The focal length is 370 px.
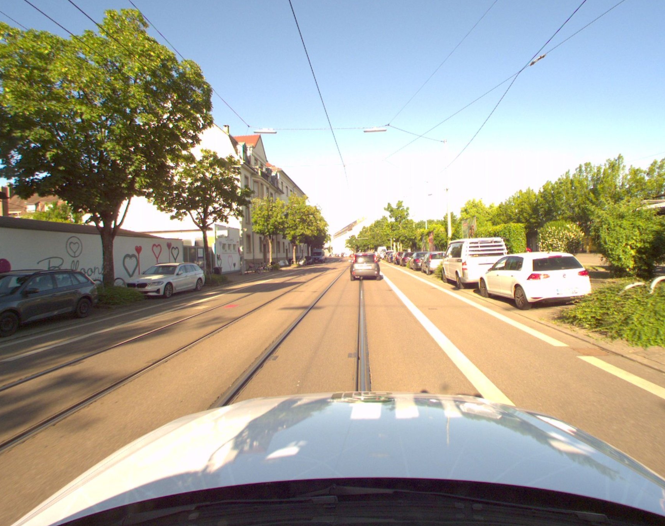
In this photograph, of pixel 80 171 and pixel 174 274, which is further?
pixel 174 274

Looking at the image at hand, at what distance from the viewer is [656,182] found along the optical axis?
98.7 ft

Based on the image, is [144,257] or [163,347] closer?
[163,347]

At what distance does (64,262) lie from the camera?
1592 cm

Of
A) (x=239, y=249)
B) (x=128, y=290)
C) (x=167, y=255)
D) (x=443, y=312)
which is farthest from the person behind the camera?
(x=239, y=249)

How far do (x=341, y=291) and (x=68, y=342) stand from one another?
29.2ft

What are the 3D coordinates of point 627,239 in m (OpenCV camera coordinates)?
(8.82, -0.70, 10.59)

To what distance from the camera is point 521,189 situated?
62037 mm

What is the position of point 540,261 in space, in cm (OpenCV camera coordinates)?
(525, -4, 911)

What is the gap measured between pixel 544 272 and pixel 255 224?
32.7 m

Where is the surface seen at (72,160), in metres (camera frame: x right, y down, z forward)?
(-8.12, -3.17, 12.23)

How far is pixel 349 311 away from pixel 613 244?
836cm

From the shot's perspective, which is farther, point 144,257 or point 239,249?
point 239,249

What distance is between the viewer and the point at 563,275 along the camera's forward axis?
884cm

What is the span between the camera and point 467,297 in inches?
481

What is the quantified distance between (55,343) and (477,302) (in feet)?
34.2

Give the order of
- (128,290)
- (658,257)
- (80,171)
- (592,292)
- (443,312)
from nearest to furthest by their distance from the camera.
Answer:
(592,292), (443,312), (658,257), (80,171), (128,290)

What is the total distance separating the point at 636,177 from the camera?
32.6 metres

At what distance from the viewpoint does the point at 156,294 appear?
16244mm

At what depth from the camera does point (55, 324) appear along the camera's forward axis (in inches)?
431

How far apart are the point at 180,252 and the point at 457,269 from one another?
18.7 meters

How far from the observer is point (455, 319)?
8.46m

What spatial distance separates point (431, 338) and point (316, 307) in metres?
4.69
